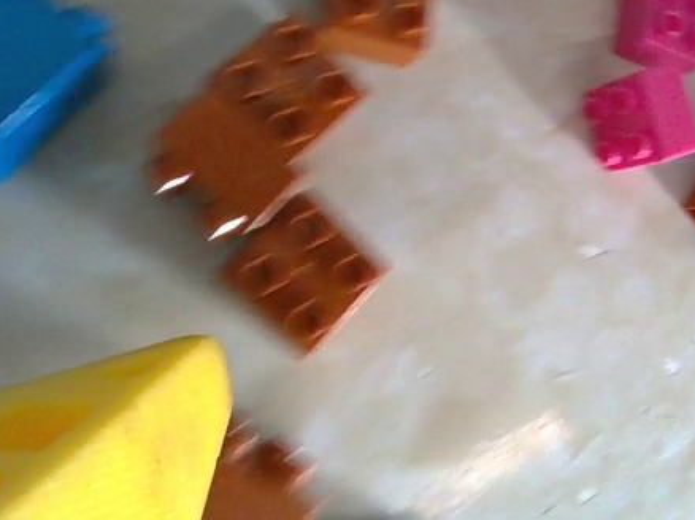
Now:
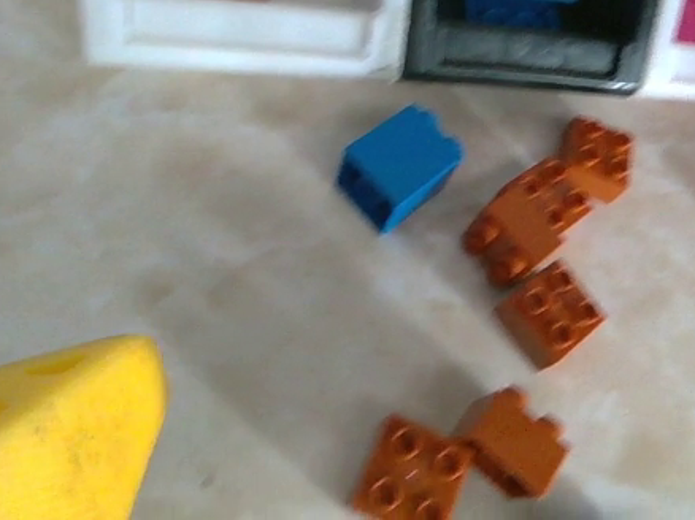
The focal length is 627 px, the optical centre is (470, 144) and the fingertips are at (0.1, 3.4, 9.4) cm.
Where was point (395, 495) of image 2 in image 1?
out of view
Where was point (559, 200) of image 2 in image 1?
[302, 92]
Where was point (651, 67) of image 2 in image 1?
out of view
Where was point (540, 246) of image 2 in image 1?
[262, 188]
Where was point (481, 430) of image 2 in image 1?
out of view
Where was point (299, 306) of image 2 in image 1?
out of view
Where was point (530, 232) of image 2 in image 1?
[243, 166]
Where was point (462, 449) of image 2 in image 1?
out of view
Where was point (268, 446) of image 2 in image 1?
out of view
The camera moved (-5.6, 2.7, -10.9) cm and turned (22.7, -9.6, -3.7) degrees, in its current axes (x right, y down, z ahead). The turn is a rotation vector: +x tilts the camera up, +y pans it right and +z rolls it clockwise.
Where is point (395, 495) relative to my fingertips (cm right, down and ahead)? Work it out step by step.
In image 1: out of view, so can't triangulate
Depth ≈ 19.9 cm
Right of the camera ≈ -2.4 cm
Down from the camera ≈ 11.3 cm
Offset = (right, down, depth) - fingertips = (-2.4, 11.3, 19.9) - (0.1, 3.4, 9.4) = (-2.5, 7.9, 10.5) cm
Between the fingers? no
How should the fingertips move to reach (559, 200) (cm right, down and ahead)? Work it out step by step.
In image 1: (302, 92)
Lens distortion: small
Without the rotation = (302, 92) rotated by (-22.7, 9.6, 3.7) degrees = (403, 338)
Parallax in x = 403 - 559 = -156 px
Pixels from centre = 403 - 470 = -67 px
Depth = (focal length · move right - pixels from centre · move ahead) / parallax = (627 · (-5.6) - (-67) · (-10.9)) / (-156) = (-3511.2 - 730.3) / (-156) = -4241.5 / (-156) = 27.2 cm
Right of the camera = (x - centre x) · depth / focal length = (559 - 470) · 27.2 / 627 = 3.9 cm
Down from the camera = (y - centre y) · depth / focal length = (200 - 144) · 27.2 / 627 = 2.4 cm
Offset = (right, down, depth) - fingertips = (3.9, 2.4, 27.2) - (0.1, 3.4, 9.4) = (3.8, -1.0, 17.8) cm
Between the fingers? no
